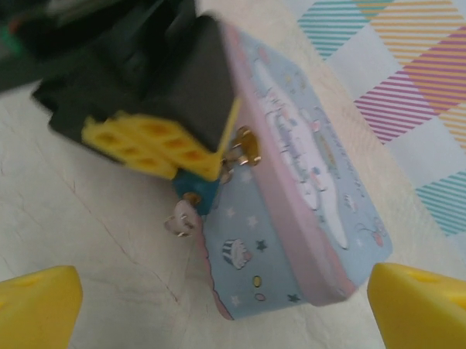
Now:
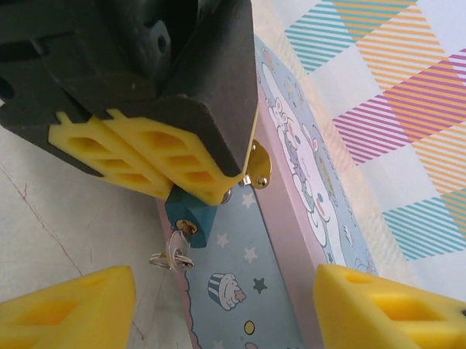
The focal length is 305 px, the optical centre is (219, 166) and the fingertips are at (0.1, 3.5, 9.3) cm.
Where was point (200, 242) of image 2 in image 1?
[204, 210]
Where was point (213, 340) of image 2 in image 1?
[230, 295]
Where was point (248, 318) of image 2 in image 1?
[255, 273]
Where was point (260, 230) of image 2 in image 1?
[258, 200]
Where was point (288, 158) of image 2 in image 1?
[277, 138]
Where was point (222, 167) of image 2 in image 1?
[206, 145]
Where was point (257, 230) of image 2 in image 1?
[255, 200]
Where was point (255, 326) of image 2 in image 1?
[261, 279]
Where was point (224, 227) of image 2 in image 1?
[230, 201]
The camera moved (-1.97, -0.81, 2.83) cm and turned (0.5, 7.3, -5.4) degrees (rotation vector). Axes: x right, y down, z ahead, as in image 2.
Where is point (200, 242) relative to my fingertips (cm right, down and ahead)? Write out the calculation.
Same point in image 1: (204, 210)
Lens distortion: small
With the camera's turn undone = (204, 210) rotated by (-0.5, -7.3, 5.4) degrees = (160, 210)
Disparity in x = 160 - 200 = -40 px
Pixels from centre = 160 - 219 = -59 px
Depth = (focal length * move right - pixels from centre * move ahead) / disparity = (305 * (-1.97) - (-59) * 2.83) / (-40) = (-600.85 - (-166.97)) / (-40) = -433.88 / (-40) = 10.8 cm
Right of the camera = (x - centre x) * depth / focal length = (200 - 219) * 10.8 / 305 = -0.7 cm
Down from the camera = (y - centre y) * depth / focal length = (242 - 166) * 10.8 / 305 = 2.7 cm
Offset = (right, down, depth) - fingertips = (-0.7, 2.7, 10.8) - (0.1, 3.5, 9.3) = (-0.8, -0.8, 1.5) cm
Would the fingertips close on that exact spot? no
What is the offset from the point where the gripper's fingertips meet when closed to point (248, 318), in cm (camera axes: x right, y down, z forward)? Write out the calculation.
Same point in image 1: (255, 273)
Lens distortion: small
With the camera's turn undone = (255, 273) rotated by (-0.5, -7.3, 5.4) degrees = (206, 277)
Disparity in x = 206 - 248 = -42 px
Pixels from centre = 206 - 219 = -13 px
Depth = (focal length * move right - pixels from centre * move ahead) / disparity = (305 * (-1.97) - (-13) * 2.83) / (-42) = (-600.85 - (-36.79)) / (-42) = -564.06 / (-42) = 13.4 cm
Right of the camera = (x - centre x) * depth / focal length = (248 - 219) * 13.4 / 305 = 1.3 cm
Down from the camera = (y - centre y) * depth / focal length = (318 - 166) * 13.4 / 305 = 6.7 cm
Offset = (right, down, depth) - fingertips = (1.3, 6.7, 13.4) - (0.1, 3.5, 9.3) = (1.2, 3.2, 4.1) cm
Would the fingertips close on that exact spot? no
